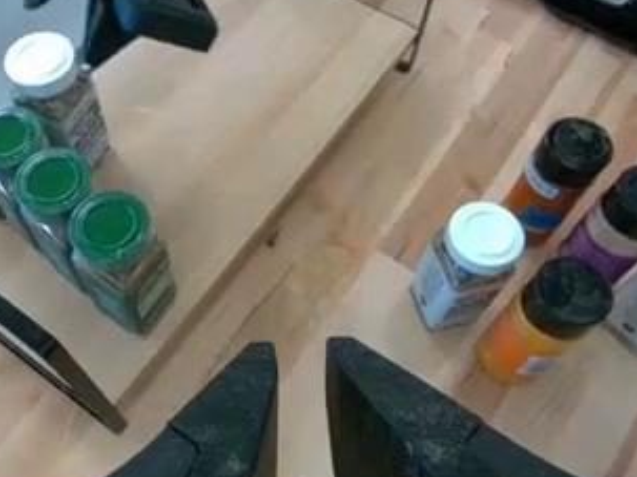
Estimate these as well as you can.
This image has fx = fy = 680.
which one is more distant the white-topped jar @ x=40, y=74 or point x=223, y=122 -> point x=223, y=122
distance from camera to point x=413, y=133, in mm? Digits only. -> 595
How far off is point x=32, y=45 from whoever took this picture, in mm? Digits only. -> 414
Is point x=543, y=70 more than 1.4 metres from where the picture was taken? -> no
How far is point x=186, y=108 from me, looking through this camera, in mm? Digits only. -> 531
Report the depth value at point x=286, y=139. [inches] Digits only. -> 20.7
